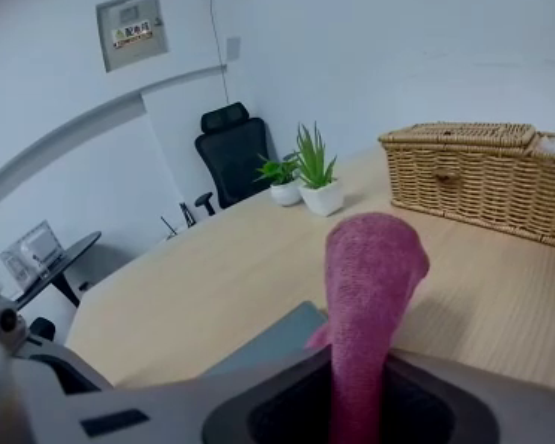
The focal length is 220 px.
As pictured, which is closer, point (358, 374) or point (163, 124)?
point (358, 374)

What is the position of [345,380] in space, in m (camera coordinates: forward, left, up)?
(0.074, -0.023, -0.063)

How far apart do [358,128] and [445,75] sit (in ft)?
1.53

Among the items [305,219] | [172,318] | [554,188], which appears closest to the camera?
[554,188]

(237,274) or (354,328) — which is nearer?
(354,328)

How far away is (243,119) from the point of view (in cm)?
173.9

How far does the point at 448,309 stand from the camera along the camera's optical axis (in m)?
0.12

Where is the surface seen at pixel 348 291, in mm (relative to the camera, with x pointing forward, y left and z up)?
(90, -29, -30)

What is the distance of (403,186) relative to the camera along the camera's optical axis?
0.848ft

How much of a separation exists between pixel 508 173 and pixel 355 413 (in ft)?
0.76

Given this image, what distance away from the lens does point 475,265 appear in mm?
143

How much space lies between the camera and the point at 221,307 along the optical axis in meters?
0.24

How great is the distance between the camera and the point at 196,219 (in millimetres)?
1963

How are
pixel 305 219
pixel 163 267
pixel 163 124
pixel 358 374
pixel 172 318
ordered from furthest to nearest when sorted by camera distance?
pixel 163 124 > pixel 163 267 > pixel 305 219 > pixel 172 318 > pixel 358 374

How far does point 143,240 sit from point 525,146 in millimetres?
2219

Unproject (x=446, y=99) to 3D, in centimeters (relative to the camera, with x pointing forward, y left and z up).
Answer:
(53.6, -51.2, 42.0)

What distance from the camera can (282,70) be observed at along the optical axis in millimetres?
1258

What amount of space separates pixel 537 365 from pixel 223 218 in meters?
0.52

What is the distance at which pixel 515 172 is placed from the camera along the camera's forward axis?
4.95 inches

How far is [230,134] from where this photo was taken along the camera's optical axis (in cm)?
172.0

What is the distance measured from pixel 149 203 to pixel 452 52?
2098 millimetres

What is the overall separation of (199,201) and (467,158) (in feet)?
4.91
